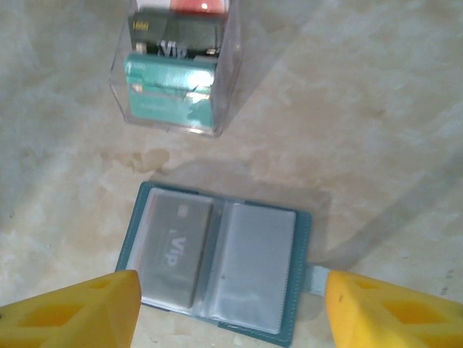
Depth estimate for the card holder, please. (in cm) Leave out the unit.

22.9

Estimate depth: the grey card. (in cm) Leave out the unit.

24.1

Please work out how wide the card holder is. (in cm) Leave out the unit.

10.1

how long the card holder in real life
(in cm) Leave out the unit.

15.7

